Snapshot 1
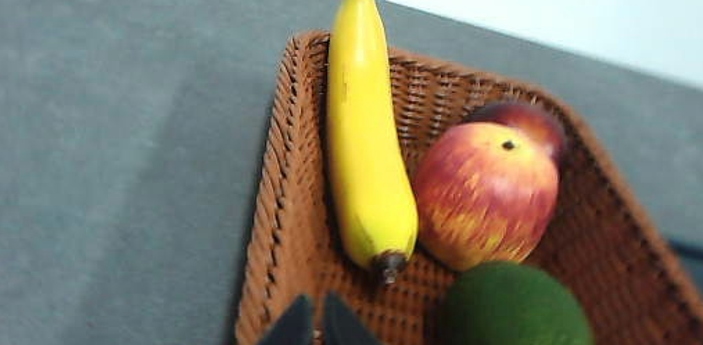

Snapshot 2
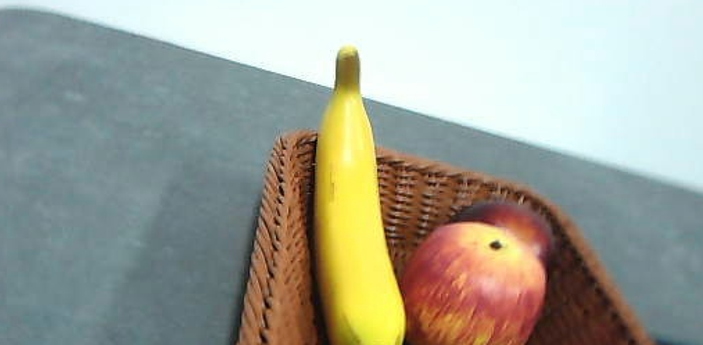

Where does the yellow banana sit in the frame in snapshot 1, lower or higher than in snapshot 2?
higher
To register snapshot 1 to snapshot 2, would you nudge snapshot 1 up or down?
down
